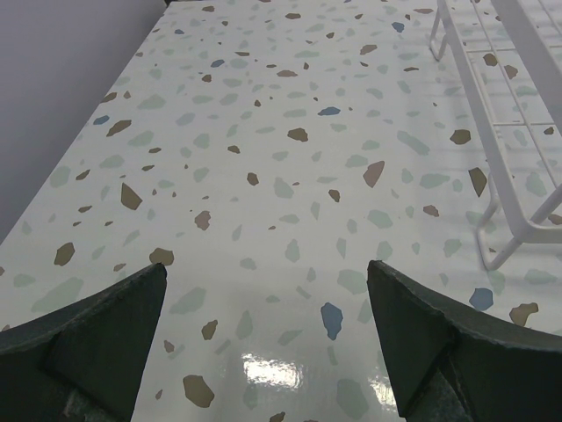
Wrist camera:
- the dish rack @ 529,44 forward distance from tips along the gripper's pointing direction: 3.4 inches.
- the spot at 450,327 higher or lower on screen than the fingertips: Lower.
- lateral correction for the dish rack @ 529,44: Right.
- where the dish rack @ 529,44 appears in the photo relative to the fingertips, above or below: Above.
